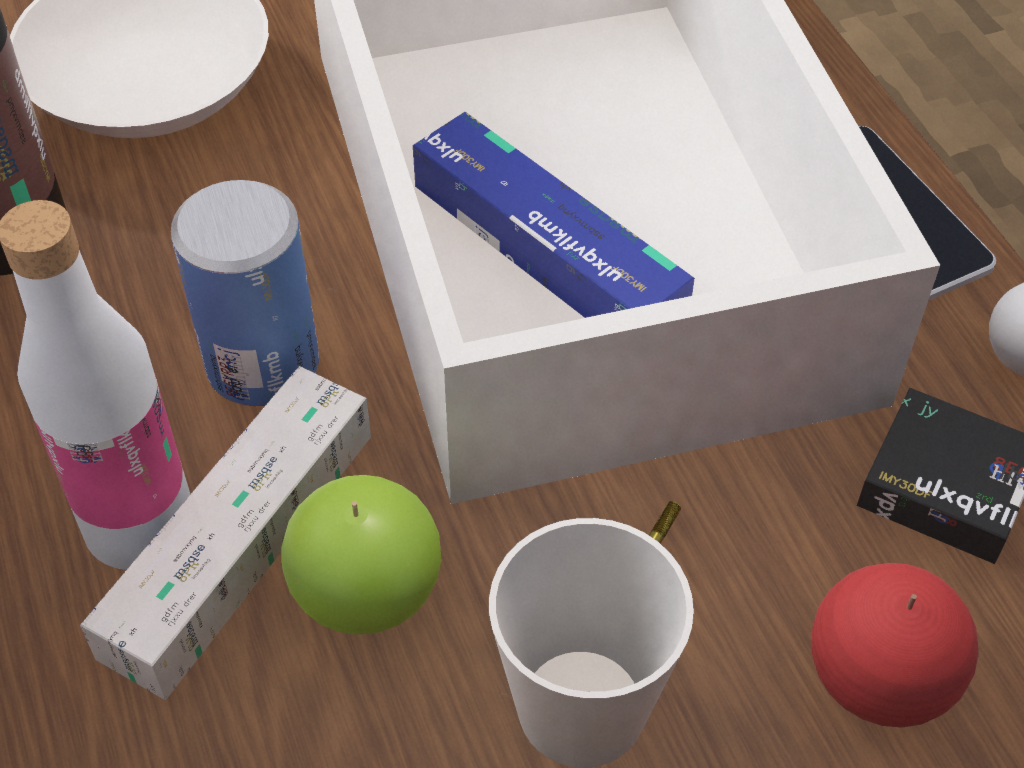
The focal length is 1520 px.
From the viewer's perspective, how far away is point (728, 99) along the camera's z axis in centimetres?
99.6

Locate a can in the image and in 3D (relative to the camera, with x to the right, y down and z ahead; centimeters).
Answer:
(246, 288), at (-13.7, -4.9, 78.5)

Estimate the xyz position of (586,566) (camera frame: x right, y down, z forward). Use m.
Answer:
(0.035, 0.087, 0.722)

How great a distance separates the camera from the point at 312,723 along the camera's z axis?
750 mm

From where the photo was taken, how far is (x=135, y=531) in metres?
0.78

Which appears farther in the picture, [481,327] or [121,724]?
[481,327]

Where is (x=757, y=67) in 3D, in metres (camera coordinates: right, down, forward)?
(0.151, -0.194, 0.933)

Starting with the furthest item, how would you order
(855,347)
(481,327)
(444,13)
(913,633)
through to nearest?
(444,13) → (481,327) → (855,347) → (913,633)

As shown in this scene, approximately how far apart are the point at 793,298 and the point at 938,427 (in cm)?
13.0

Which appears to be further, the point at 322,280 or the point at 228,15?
the point at 228,15

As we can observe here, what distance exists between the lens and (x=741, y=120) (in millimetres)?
980

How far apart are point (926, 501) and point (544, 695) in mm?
258

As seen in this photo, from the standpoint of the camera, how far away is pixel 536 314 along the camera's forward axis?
0.91m

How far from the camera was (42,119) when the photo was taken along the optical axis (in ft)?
3.33

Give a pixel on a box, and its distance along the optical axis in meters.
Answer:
(542, 222), 0.902 meters

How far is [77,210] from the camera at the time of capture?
3.159 ft

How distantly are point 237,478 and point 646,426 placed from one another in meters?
0.22

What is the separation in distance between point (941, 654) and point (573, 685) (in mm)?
179

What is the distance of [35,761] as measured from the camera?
738 millimetres
